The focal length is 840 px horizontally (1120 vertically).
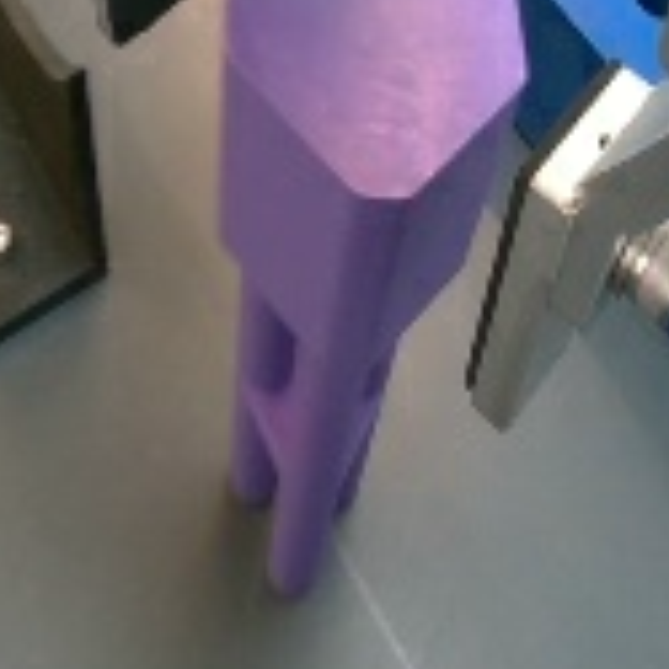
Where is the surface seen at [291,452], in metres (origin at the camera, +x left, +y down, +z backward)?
(0.011, 0.022, -0.206)

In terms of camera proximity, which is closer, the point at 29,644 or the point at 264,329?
the point at 264,329

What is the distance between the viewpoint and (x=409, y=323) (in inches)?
6.49

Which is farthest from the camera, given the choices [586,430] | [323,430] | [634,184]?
[586,430]

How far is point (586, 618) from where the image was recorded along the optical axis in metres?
0.266

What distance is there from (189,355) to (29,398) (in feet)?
0.178

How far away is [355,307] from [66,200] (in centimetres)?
17.3

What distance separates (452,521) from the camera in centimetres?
27.3

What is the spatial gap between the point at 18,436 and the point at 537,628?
0.558ft

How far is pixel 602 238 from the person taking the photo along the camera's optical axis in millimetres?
118

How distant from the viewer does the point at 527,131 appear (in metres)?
0.344

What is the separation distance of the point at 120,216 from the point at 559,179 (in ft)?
0.714

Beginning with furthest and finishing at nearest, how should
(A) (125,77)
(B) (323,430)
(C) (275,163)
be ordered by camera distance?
(A) (125,77) > (B) (323,430) > (C) (275,163)

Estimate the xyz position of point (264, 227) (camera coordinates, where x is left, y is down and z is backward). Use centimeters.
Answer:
(1.3, -1.5, -15.5)

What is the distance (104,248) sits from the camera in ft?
0.933

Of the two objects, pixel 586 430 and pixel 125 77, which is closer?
pixel 586 430

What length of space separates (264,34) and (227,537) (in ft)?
0.489

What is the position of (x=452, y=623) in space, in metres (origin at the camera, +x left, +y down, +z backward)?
(-0.036, 0.066, -0.259)

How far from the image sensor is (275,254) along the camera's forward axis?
0.157 metres

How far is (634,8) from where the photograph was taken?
312 millimetres

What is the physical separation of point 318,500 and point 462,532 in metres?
0.076

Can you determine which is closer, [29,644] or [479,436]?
[29,644]

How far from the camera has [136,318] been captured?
0.288 m
